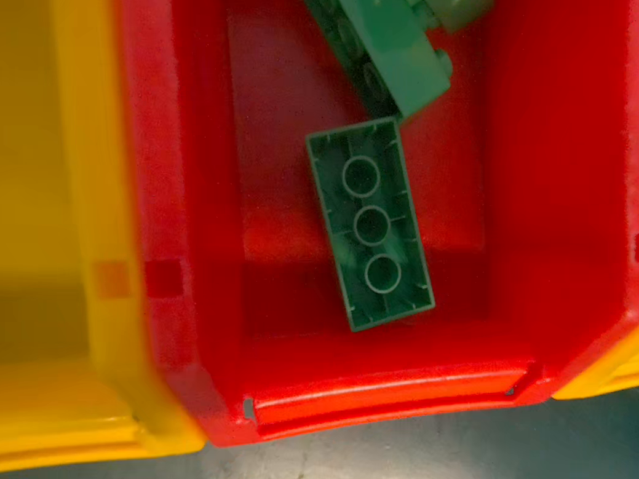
Prompt: Roughly how far is the surface at 408,350 from the surface at 63,10 in the actual scene?
Response: Straight line: 12.0 centimeters.

Prompt: How far from the camera would you say the surface at 74,90 is?
Response: Its depth is about 8.4 centimeters.

Prompt: In terms of distance to the camera, which is greater: the surface at 408,350 or the surface at 63,10?
Response: The surface at 408,350 lies farther out.

Prompt: How far from the camera would you say the surface at 455,429 is?
Response: Estimated at 17.5 centimeters.

